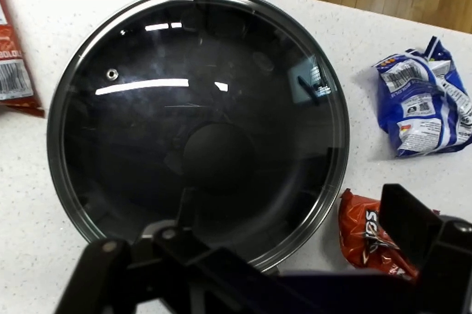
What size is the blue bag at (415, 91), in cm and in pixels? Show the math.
Real size ≈ 12.2 cm
Opposite edges: (399, 53), (442, 152)
Apparent size = √((442 - 399)² + (152 - 53)²) = 108 px
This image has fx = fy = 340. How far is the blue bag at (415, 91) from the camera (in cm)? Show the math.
Depth = focal length · real size / apparent size = 340 · 12.2 / 108 = 38.4 cm
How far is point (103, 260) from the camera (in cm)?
9.8
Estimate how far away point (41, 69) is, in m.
0.329
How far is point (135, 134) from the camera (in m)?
0.327
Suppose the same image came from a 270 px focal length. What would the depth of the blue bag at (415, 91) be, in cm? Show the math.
Depth = focal length · real size / apparent size = 270 · 12.2 / 108 = 30.5 cm
